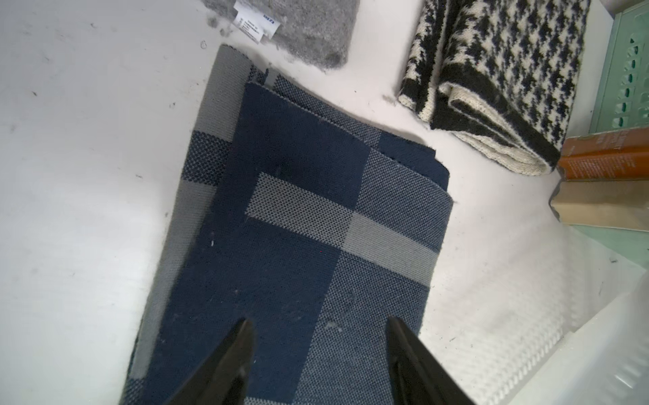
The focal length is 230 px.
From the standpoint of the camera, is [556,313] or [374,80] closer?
[374,80]

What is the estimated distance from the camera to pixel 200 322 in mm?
147

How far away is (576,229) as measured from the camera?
1.056 ft

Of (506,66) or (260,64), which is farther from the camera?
(506,66)

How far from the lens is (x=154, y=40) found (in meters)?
0.16

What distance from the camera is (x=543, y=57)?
0.723 ft

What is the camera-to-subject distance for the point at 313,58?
183 mm

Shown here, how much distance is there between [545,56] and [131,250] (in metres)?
0.39

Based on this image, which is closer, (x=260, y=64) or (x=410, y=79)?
(x=260, y=64)

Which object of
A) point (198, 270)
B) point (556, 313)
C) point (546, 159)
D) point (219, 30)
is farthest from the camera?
point (556, 313)

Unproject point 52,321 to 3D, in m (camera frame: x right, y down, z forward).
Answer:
(-0.169, 0.073, 0.142)

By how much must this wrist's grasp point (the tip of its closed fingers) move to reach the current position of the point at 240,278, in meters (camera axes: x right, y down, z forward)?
(-0.057, 0.002, 0.063)

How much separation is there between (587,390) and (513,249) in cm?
29.0

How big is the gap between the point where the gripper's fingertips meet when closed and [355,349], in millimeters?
121

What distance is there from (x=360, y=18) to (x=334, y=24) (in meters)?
0.07

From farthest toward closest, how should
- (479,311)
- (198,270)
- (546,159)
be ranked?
(479,311) → (546,159) → (198,270)

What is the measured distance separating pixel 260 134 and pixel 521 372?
0.42m

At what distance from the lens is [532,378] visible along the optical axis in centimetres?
30.3

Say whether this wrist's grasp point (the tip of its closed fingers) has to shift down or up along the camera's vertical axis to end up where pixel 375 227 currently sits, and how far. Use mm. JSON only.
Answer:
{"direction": "up", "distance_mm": 27}

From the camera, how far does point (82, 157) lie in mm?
145

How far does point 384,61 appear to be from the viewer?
21.4cm

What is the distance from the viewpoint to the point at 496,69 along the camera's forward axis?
197 mm

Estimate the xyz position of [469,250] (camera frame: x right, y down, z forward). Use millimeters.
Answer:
(168, 56, 257)

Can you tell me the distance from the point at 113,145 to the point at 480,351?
15.77 inches

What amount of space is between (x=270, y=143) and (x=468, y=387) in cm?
33.5

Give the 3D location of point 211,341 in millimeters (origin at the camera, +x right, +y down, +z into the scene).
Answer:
(-73, 89, 150)

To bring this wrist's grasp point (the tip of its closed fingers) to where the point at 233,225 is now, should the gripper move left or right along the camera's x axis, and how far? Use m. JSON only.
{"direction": "left", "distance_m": 0.060}
